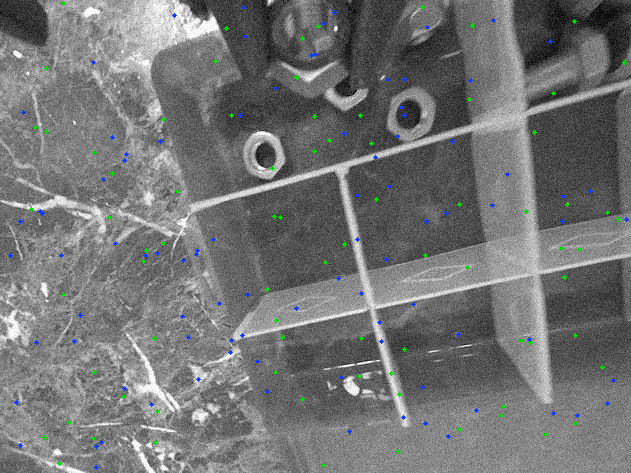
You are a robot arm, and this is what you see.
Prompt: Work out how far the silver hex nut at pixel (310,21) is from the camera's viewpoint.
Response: 2.8 inches

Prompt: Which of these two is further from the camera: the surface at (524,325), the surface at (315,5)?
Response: the surface at (524,325)

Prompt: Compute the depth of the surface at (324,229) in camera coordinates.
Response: 8.0 inches

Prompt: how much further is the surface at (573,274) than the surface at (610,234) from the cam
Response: 1.4 inches

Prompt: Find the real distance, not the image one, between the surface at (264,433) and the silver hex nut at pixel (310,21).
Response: 10.1 inches

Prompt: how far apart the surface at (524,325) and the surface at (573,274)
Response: 2.5 inches

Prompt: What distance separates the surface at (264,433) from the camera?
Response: 9.6 inches

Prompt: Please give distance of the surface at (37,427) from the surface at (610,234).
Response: 16.8 inches

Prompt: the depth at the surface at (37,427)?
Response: 10.4 inches

